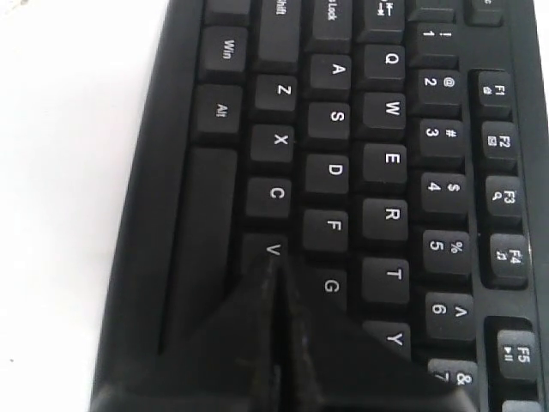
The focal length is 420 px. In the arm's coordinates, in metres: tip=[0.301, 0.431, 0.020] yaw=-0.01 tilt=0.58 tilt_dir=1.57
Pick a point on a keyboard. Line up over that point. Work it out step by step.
Keyboard: at (363, 137)
Going straight down, the gripper lands at: (278, 305)
Gap right in the picture ≈ 0.029 m
Gap up in the picture ≈ 0.056 m
Picture right, in the arm's axes = (cos(yaw), sin(yaw)) = (cos(-0.01), sin(-0.01)) = (1.000, -0.010)
Picture up, in the arm's axes = (-sin(yaw), cos(yaw)) = (0.010, 1.000)
Move = gap right × picture right + gap up × picture up = 0.029 × (1.000, -0.010) + 0.056 × (0.010, 1.000) = (0.030, 0.056) m
New position = tip + move = (0.301, 0.431) + (0.030, 0.056) = (0.331, 0.487) m
Length of the move = √(0.030² + 0.056²) = 0.064 m
Lined up before moving (within 0.02 m)? 0.064 ≥ 0.02, so no
